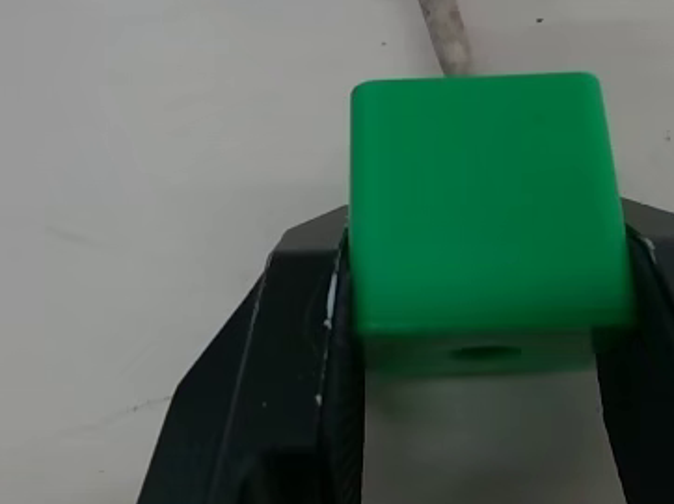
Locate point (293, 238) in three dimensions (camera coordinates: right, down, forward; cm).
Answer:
(-0.5, -0.2, 8.0)

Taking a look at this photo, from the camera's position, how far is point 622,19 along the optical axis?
0.11 m

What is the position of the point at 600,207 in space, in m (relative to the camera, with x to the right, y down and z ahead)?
(0.026, -0.004, 0.071)

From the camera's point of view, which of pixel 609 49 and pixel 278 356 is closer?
pixel 278 356

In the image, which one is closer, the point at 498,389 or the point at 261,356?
the point at 261,356

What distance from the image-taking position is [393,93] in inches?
3.10

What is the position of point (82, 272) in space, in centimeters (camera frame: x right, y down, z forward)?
(-3.8, 0.3, 11.3)

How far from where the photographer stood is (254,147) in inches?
4.56

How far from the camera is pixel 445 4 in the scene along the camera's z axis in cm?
10.0

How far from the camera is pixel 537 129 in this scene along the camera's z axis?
74 millimetres

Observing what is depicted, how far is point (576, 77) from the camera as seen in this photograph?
0.08 meters

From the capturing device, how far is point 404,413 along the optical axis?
3.56 inches

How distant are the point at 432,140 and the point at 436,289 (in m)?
0.02

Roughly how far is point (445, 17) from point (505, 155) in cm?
3.5

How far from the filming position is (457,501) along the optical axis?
83mm

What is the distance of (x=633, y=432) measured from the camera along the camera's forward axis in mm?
75

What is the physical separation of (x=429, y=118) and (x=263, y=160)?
4.3cm

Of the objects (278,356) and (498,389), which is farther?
(498,389)

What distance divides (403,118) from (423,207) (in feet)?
0.04

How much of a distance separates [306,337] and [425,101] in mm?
29

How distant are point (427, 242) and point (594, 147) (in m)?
0.02
